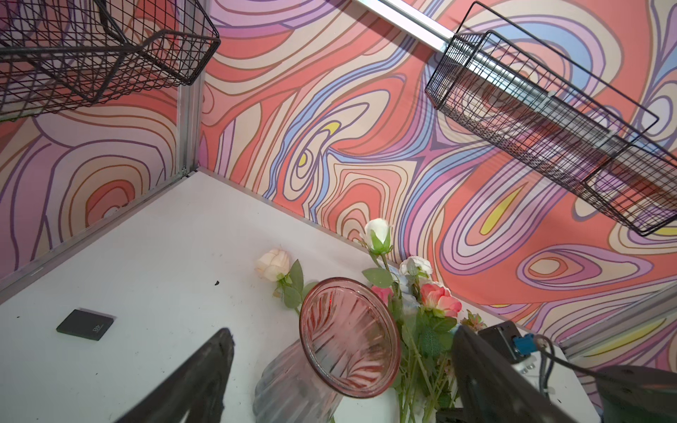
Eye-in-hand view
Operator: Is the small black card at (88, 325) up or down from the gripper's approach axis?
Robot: It's down in the gripper's frame.
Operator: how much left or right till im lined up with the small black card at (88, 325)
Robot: 31.8 centimeters left or so.
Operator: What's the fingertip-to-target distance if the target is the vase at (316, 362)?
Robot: Approximately 10.8 centimeters.
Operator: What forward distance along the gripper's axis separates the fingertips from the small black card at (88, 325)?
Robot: Close to 14.7 centimeters.
